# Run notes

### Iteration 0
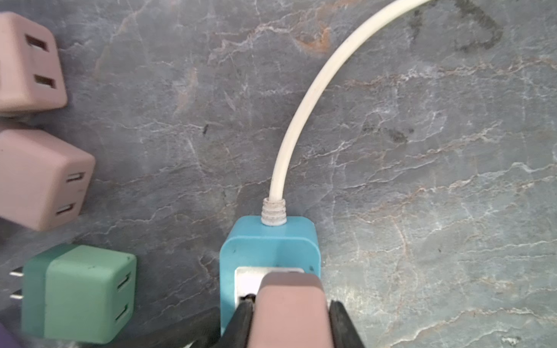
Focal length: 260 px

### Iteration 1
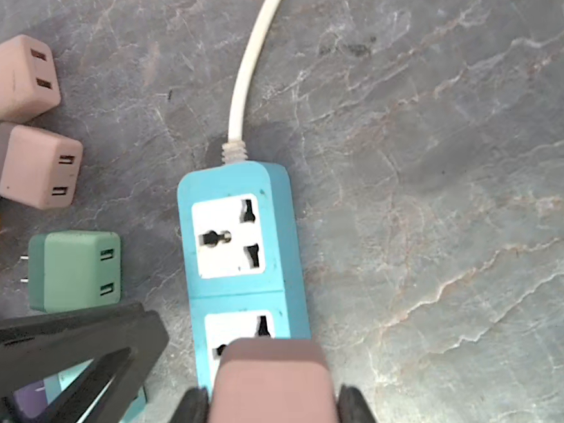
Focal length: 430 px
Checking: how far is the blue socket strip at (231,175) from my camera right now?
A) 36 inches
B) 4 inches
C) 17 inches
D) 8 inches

D

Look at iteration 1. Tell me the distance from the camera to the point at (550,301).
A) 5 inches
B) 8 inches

B

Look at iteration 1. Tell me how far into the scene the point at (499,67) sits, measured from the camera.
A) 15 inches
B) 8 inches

B

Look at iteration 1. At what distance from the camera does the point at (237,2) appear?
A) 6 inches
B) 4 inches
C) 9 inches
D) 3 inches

C

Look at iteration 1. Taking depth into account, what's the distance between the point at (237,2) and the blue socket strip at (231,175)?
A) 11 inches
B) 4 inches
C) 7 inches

B

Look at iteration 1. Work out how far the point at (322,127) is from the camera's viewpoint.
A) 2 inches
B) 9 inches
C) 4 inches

B

